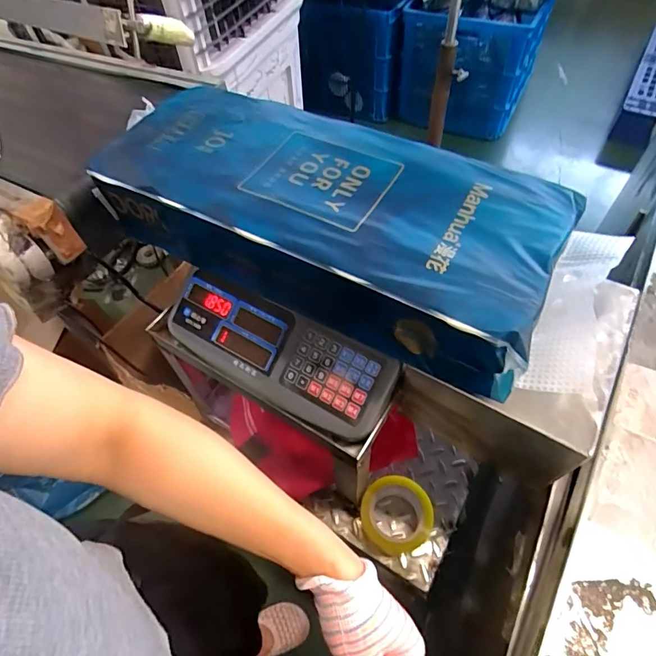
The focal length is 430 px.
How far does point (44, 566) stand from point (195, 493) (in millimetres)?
149

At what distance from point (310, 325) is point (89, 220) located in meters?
0.52

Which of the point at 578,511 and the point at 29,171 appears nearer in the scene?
the point at 578,511

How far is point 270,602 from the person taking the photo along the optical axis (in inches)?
42.31

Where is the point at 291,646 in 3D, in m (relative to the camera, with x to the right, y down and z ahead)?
(-0.085, 0.750, 1.014)

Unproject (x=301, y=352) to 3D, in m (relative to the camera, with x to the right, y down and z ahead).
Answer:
(-0.033, 0.031, 0.539)

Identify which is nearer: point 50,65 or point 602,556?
point 602,556

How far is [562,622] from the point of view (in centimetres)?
40.2

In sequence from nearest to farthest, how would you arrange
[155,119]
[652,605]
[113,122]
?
[652,605] < [155,119] < [113,122]

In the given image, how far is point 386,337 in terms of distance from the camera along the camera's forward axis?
0.47 metres

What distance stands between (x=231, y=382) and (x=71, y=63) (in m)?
0.69

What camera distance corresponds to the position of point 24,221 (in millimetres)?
527

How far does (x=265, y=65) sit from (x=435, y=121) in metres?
0.87

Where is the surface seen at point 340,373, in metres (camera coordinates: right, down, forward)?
(0.015, 0.055, 0.521)

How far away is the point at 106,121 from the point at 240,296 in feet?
1.22

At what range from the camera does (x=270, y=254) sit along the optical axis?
452mm

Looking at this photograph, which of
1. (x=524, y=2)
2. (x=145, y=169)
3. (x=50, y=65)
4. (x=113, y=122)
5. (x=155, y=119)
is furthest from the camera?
(x=524, y=2)

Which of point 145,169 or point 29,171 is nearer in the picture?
point 145,169

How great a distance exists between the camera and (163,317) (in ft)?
2.05

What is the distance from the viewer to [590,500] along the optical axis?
456 millimetres

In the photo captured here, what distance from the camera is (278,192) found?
0.47m

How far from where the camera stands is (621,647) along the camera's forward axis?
1.275 ft

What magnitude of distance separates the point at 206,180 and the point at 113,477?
33.0 centimetres
